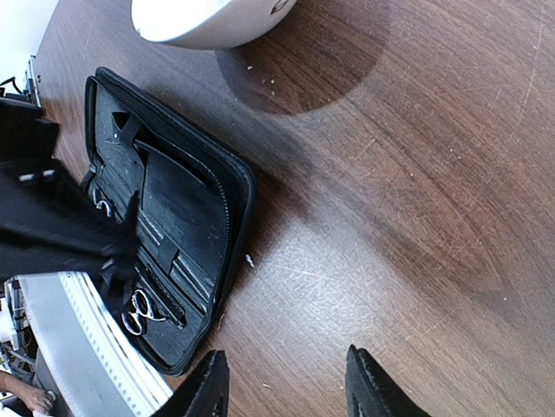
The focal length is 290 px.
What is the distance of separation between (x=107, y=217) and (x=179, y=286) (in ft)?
0.305

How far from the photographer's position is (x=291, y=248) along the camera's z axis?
0.170 meters

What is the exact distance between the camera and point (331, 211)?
157 millimetres

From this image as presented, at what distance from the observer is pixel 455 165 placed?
0.125m

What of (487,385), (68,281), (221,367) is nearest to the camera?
(221,367)

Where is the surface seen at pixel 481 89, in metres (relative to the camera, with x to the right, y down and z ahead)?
(0.099, -0.058, 0.115)

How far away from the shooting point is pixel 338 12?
14.7 centimetres

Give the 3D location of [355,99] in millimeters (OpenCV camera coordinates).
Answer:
(39, -57, 147)

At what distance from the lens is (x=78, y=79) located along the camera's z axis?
1.023ft

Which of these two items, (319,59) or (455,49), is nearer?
(455,49)

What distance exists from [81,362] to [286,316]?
422 mm

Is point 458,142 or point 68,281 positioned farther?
point 68,281

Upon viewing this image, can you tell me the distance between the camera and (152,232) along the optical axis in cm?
21.3

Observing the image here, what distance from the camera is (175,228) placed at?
0.642 ft

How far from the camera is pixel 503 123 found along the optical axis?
0.365 ft

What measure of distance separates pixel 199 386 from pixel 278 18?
17.1 cm

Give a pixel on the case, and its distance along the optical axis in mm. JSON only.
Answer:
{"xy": [186, 195], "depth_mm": 181}

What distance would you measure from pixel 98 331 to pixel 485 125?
0.433 m
